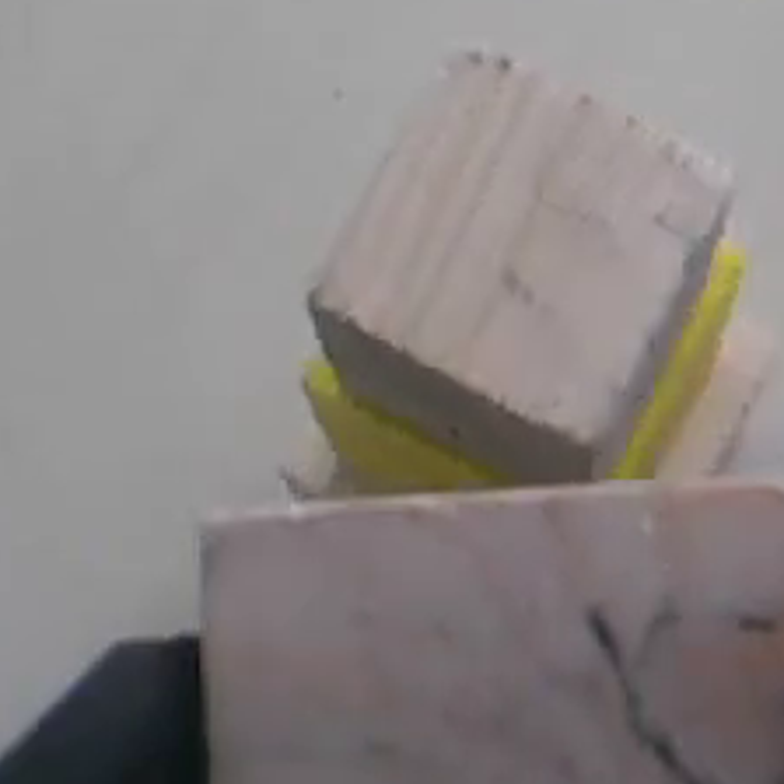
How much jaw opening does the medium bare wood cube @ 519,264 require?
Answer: 2.0 in
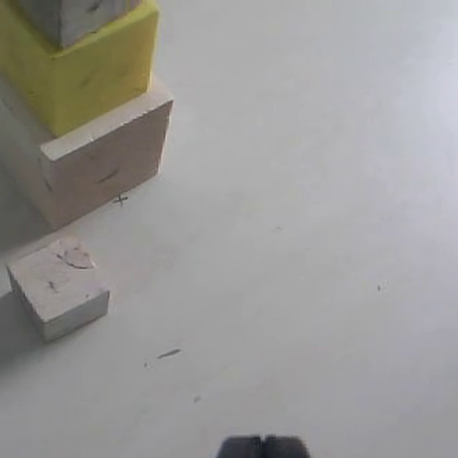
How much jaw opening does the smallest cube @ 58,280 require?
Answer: 1.6 in
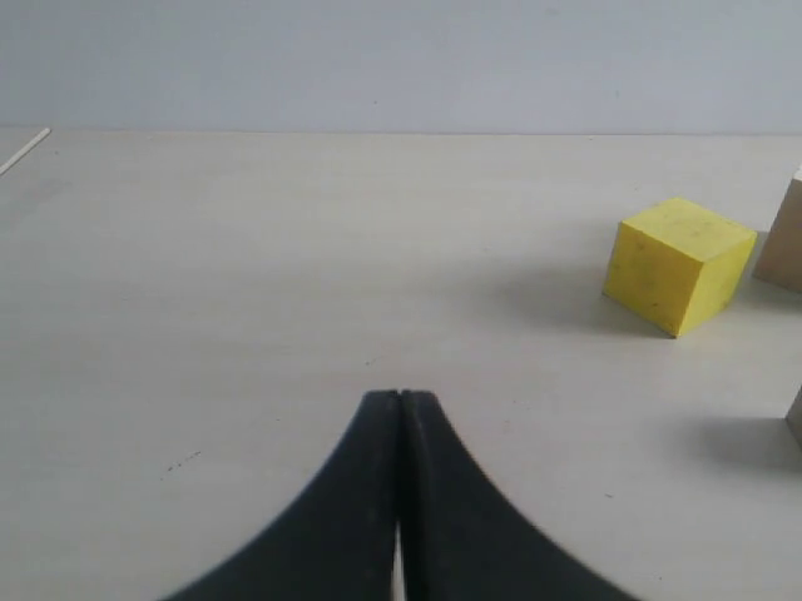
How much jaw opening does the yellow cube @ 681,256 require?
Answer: 3.3 in
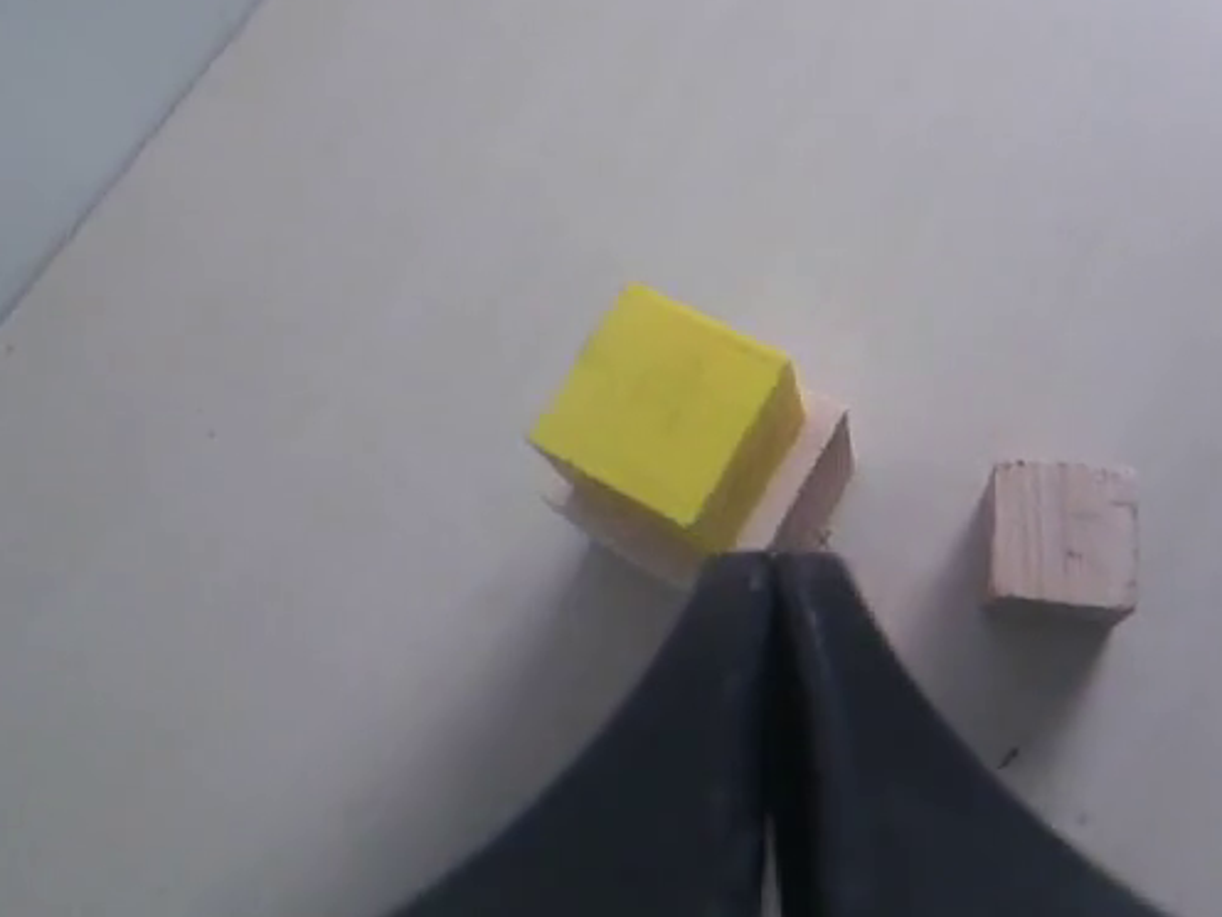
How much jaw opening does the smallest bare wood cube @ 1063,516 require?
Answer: 1.9 in
